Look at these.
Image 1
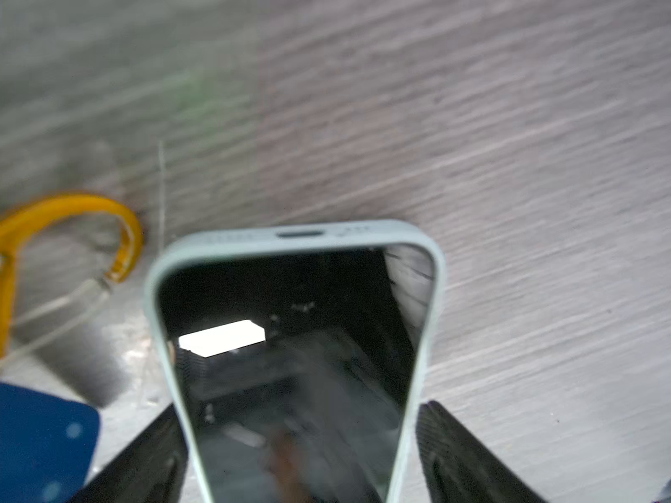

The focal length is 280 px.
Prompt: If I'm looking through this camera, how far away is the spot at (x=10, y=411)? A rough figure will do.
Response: 64mm

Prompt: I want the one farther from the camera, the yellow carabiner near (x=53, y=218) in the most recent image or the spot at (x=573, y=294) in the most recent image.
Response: The spot at (x=573, y=294) in the most recent image

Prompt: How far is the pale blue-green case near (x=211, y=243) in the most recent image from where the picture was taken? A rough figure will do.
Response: 63mm

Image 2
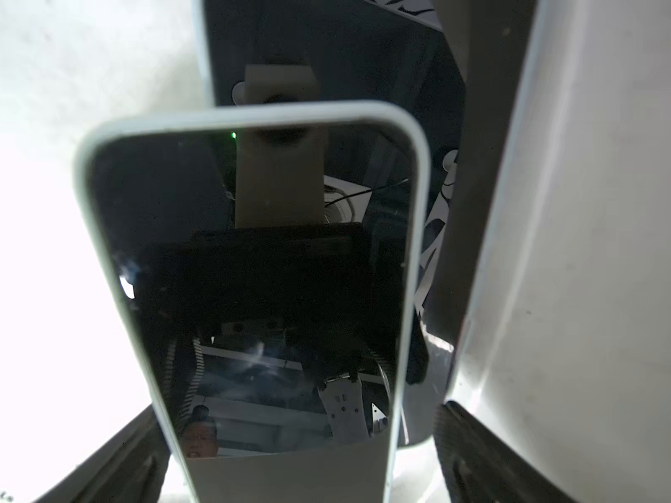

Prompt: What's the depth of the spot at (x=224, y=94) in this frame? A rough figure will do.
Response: 67mm

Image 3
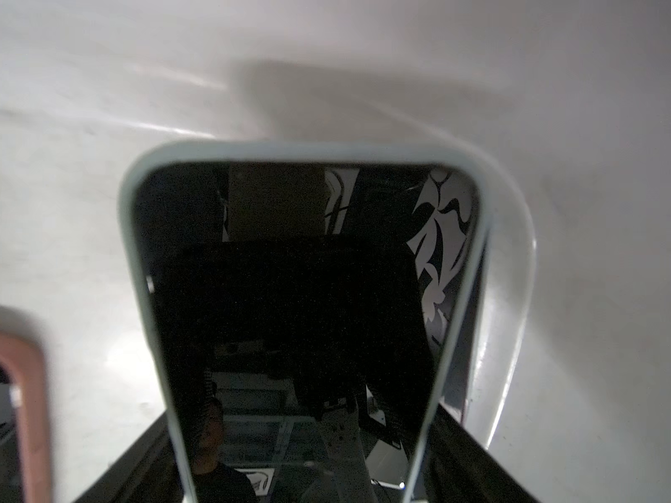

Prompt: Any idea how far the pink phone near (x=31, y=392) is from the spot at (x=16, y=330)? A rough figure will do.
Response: 29mm

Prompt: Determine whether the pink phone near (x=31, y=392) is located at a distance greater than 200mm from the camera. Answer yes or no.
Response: No

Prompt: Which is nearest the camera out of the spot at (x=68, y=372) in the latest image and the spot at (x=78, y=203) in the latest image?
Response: The spot at (x=78, y=203) in the latest image

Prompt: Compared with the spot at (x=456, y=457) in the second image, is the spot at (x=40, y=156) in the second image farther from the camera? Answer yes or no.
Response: No

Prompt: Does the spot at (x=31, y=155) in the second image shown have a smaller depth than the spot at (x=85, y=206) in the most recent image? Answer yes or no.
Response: Yes

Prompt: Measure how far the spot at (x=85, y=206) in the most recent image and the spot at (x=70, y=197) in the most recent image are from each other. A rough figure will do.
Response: 5mm

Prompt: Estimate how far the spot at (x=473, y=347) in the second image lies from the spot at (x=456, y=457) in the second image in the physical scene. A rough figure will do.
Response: 37mm

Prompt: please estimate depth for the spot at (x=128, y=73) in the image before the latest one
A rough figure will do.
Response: 62mm

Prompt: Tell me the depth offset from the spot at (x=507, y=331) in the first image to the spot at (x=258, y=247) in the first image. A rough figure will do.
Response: -42mm

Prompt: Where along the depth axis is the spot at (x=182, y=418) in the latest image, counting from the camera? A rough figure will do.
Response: 78mm

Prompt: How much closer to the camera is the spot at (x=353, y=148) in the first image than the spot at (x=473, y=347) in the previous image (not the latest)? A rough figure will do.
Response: 46mm

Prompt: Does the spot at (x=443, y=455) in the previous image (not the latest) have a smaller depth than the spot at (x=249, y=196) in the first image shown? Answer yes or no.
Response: No

